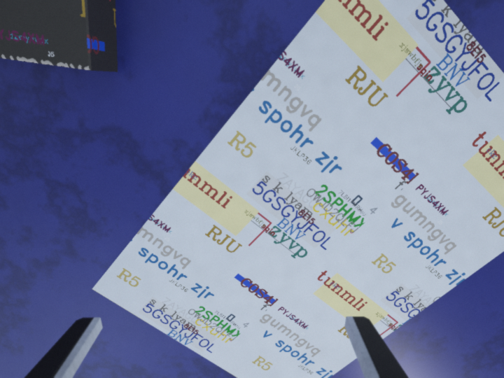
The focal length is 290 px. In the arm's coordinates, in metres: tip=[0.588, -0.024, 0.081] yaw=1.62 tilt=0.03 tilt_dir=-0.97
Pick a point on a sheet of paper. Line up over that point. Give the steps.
Sheet of paper: pixel (330, 195)
Spot straight below the gripper: (240, 202)
Error right in the image ~ 0.061 m
Error up in the image ~ 0.006 m
Image right, in the arm's axes = (cos(yaw), sin(yaw)) = (cos(1.62), sin(1.62)) = (-0.049, 0.999)
Image up, in the arm's axes = (-sin(yaw), cos(yaw)) = (-0.999, -0.049)
Move = error right * image right + error up * image up = 0.061 * (-0.049, 0.999) + 0.006 * (-0.999, -0.049) = (-0.009, 0.061) m
Goal = tip + move = (0.588, -0.024) + (-0.009, 0.061) = (0.579, 0.037) m
Length of the move = sqrt((-0.009)**2 + 0.061**2) = 0.062 m
Lined up already (within 0.02 m)? 0.062 >= 0.02, so no
